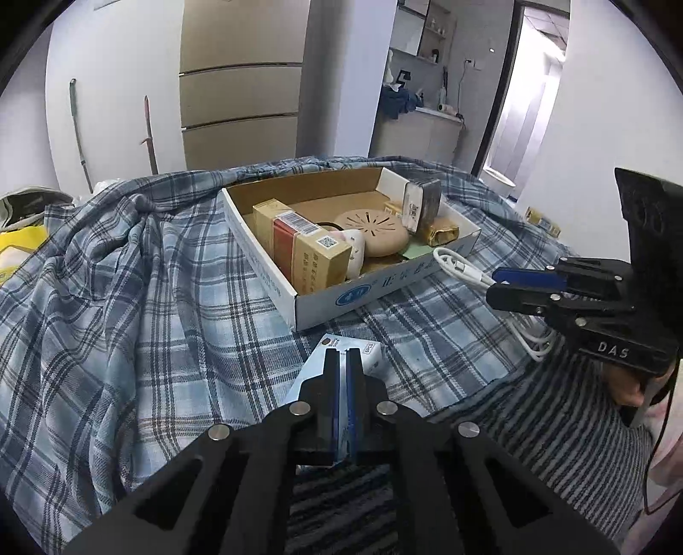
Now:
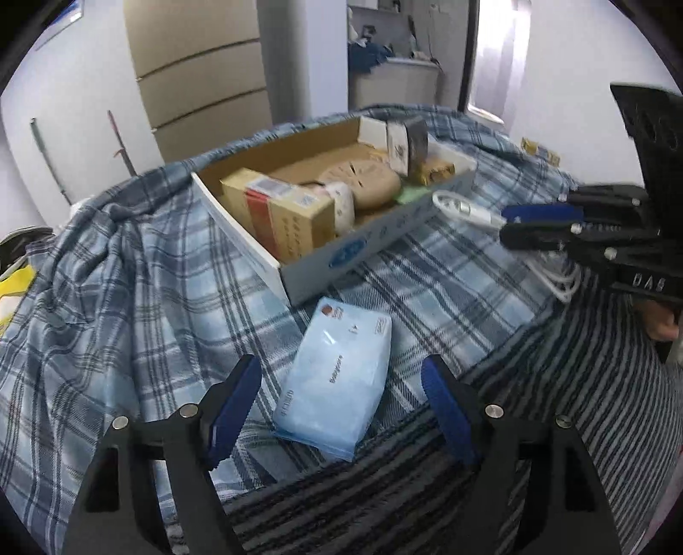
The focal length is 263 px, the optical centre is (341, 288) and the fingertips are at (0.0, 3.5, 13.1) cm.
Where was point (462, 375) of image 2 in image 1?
[435, 413]
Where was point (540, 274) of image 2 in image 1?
[518, 333]
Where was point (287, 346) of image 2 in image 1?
[287, 366]
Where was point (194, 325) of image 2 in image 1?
[204, 329]
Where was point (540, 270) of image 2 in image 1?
[518, 329]
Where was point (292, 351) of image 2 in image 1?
[291, 371]
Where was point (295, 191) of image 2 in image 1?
[318, 232]
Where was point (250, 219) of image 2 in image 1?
[273, 246]
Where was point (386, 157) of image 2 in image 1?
[400, 212]
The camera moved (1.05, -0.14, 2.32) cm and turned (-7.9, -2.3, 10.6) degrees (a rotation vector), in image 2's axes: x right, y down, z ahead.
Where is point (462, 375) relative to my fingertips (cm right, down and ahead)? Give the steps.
Match in image 1: (435, 413)
Lens distortion: too large to triangulate
Depth by eye ≈ 12.0 cm
Right of the camera ≈ 6.3 cm
Down from the camera ≈ 4.5 cm
From the fingertips = (right, down, depth) - fingertips = (6.3, 4.5, 12.0) - (0.0, 3.5, 13.1) = (6.3, 1.0, -1.1) cm
Between the fingers? no
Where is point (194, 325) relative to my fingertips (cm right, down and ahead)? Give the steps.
Match in image 1: (204, 329)
Lens distortion: too large to triangulate
Depth by eye ≈ 15.5 cm
Right of the camera ≈ -9.8 cm
Down from the camera ≈ 2.5 cm
From the fingertips = (right, down, depth) - fingertips = (-9.8, 2.5, 15.5) - (0.0, 3.5, 13.1) = (-9.8, -1.0, 2.4) cm
Between the fingers? no
